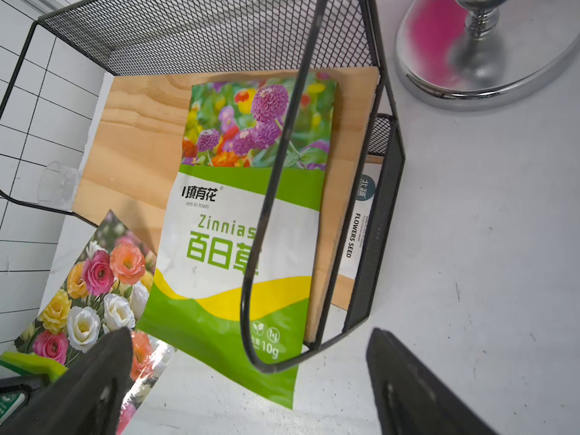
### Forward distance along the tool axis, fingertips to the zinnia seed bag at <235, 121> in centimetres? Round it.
The zinnia seed bag at <235, 121> lies ahead of the gripper tips, along the gripper axis, by 14 cm.

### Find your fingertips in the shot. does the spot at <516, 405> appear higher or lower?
In the shot, the spot at <516, 405> appears lower than the fingertips.

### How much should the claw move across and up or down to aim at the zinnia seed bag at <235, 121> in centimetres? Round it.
The sideways and vertical offset from the gripper's axis to the zinnia seed bag at <235, 121> is 1 cm left and 3 cm up.

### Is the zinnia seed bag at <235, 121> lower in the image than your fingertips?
No.

